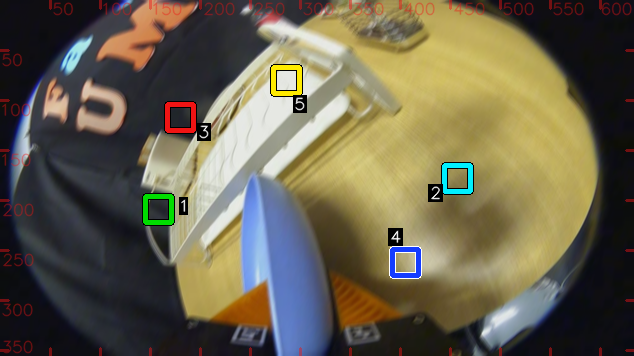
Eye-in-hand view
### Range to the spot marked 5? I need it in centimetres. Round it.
32 centimetres from the camera.

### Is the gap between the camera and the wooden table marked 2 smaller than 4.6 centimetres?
No

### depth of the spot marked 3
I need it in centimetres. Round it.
Roughly 65 centimetres.

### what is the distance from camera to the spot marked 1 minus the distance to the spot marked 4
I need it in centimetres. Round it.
It's 60 centimetres farther away.

